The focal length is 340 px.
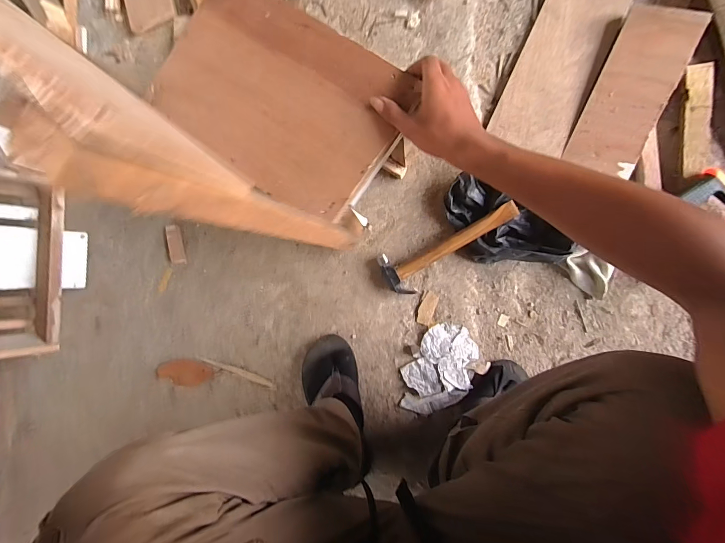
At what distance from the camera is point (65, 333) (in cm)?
74.2

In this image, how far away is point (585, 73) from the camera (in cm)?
56.8

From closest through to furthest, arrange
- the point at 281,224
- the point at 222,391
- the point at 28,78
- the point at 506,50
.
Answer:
the point at 28,78 < the point at 281,224 < the point at 506,50 < the point at 222,391

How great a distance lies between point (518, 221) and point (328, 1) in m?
0.546

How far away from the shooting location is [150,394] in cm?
73.3

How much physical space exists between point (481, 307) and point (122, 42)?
91.6 centimetres

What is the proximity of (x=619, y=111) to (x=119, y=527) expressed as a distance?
2.577 ft

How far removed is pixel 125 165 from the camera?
13.9cm

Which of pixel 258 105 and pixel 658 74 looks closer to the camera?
pixel 258 105

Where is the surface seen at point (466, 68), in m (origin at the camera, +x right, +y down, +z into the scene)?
(0.186, -0.364, 0.601)

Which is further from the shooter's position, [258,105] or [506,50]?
[506,50]

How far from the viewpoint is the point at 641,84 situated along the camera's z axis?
1.751ft

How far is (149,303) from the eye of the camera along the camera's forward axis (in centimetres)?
72.5

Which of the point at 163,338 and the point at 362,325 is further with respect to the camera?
the point at 163,338

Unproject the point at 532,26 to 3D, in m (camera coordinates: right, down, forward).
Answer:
(0.300, -0.432, 0.593)

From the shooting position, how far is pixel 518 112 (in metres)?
0.589

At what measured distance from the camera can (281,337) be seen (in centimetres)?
67.8

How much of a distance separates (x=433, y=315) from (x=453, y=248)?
0.129 meters

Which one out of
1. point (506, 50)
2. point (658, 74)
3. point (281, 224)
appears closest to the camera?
point (281, 224)

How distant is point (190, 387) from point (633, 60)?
100.0 centimetres

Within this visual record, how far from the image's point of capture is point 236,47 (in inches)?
17.23

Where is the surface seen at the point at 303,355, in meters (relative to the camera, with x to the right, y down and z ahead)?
(-0.116, 0.166, 0.664)

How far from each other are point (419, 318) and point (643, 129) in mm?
472
